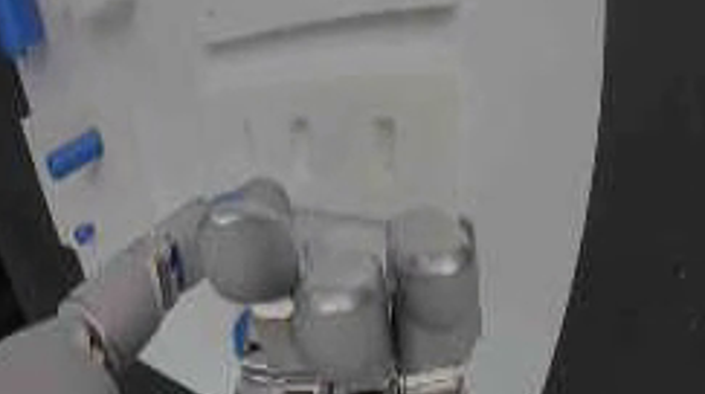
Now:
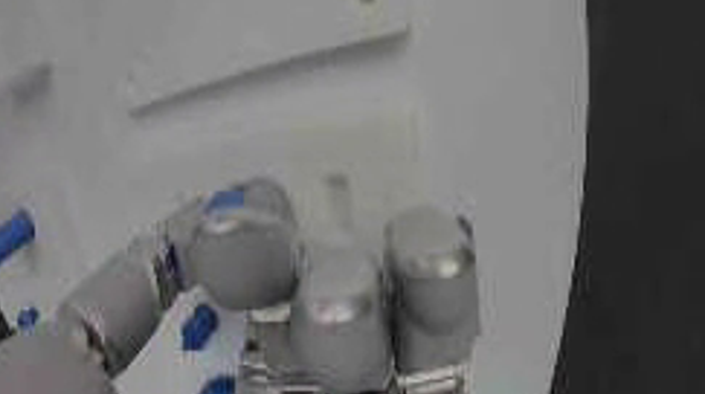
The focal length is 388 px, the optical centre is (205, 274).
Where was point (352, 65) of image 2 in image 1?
[405, 30]
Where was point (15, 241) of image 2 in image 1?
[84, 157]
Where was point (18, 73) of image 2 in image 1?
[103, 3]
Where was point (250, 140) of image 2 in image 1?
[313, 83]
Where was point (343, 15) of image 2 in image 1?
out of view
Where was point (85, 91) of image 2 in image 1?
[166, 25]
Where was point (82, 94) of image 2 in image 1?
[163, 27]
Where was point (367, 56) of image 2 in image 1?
[418, 24]
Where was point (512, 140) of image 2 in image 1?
[538, 115]
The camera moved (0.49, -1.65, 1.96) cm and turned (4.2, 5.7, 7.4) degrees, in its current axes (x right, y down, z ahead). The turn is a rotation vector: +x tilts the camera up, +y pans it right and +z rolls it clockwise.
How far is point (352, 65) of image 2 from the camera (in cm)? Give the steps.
Match in image 1: (405, 30)
Lens distortion: too large to triangulate
Depth ≈ 10.5 cm
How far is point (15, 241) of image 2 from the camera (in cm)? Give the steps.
Match in image 1: (84, 157)
Lens distortion: too large to triangulate
Depth ≈ 21.0 cm
